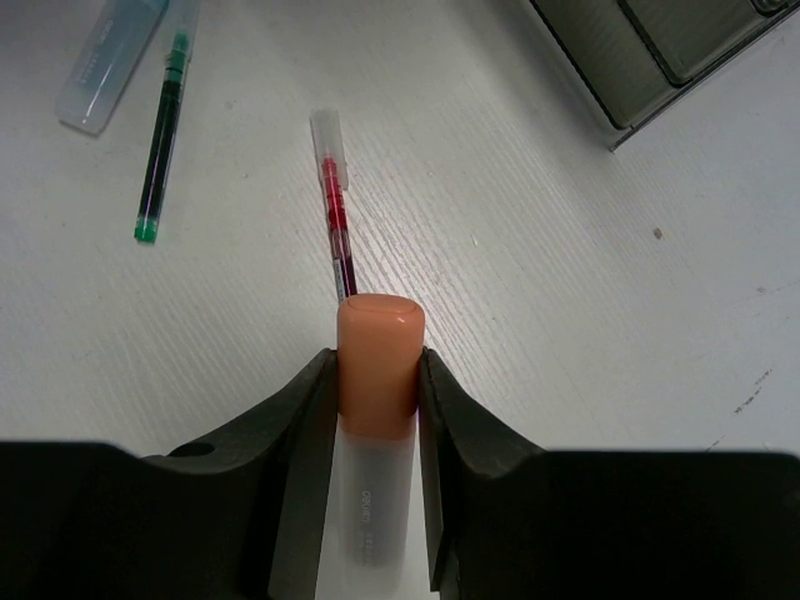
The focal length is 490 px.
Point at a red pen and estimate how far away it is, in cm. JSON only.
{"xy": [326, 131], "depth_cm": 26.5}
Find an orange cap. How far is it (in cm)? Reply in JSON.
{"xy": [381, 328], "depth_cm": 12.8}
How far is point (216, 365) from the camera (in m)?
0.249
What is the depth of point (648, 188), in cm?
29.1
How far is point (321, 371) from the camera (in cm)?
12.2
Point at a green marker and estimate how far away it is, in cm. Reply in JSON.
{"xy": [159, 165], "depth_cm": 25.1}
